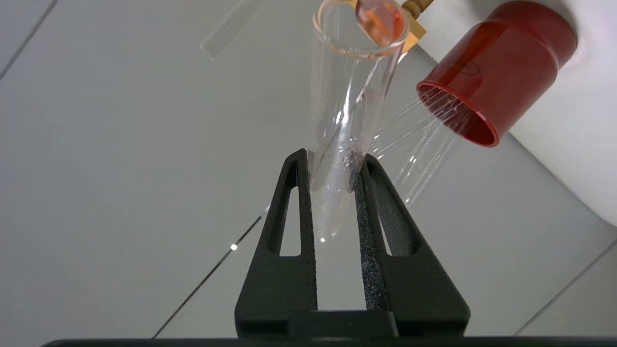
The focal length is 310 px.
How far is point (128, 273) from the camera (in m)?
0.484
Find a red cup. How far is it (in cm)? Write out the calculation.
Location: (500, 66)
Endpoints: (465, 35), (535, 100)
Size in the image = √((535 - 465)² + (100 - 35)²) = 96 px
Real size ≈ 7.4 cm
Distance from the camera = focal length × real size / size in the image = 310 × 7.4 / 96 = 23.9 cm
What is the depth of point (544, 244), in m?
0.460
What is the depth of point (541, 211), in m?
0.452
